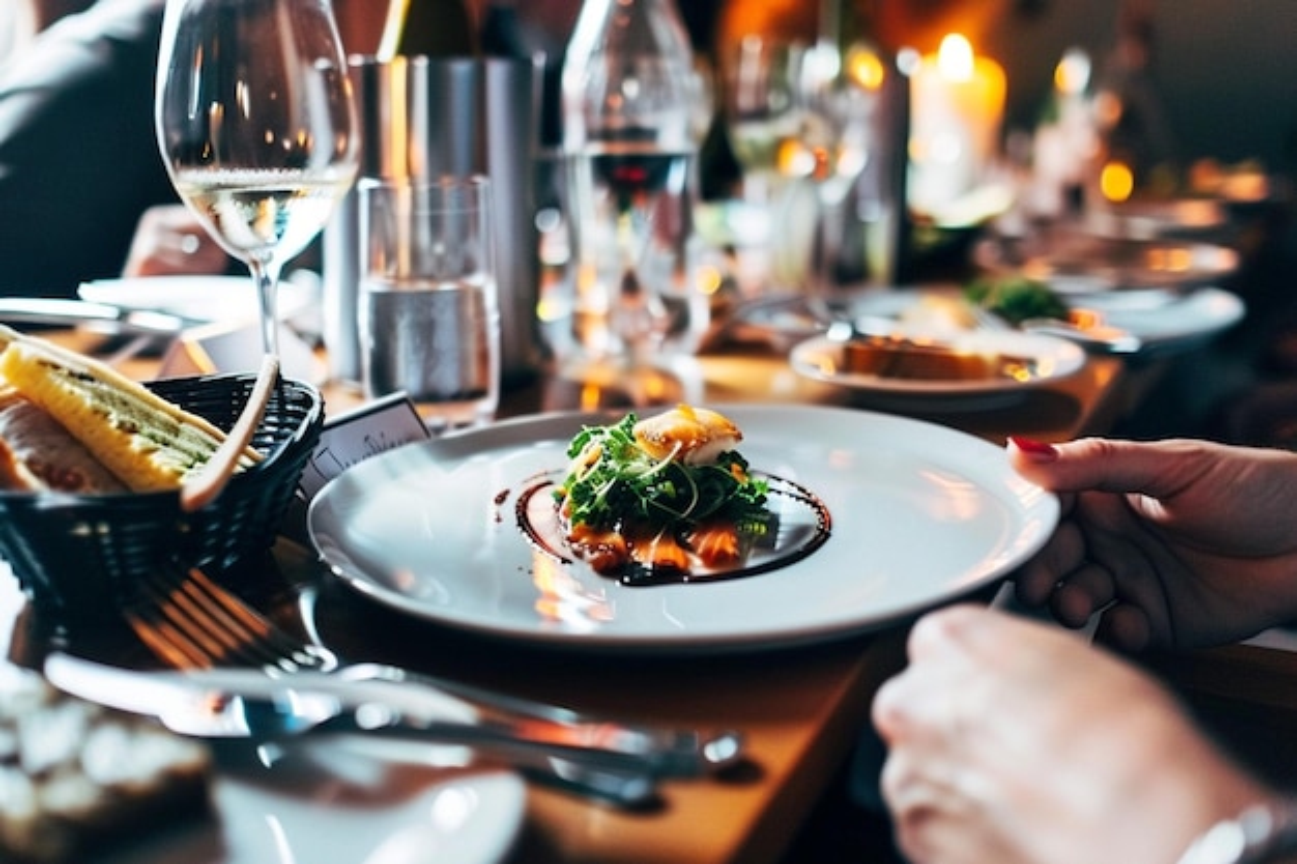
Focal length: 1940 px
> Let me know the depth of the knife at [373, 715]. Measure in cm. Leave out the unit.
57.2
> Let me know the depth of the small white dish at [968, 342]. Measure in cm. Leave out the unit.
112.7
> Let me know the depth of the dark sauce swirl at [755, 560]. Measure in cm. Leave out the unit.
72.6
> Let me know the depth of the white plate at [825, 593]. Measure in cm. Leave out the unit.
69.1
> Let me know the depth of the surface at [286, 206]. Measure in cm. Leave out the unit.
82.6
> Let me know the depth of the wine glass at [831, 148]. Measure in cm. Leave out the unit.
147.0
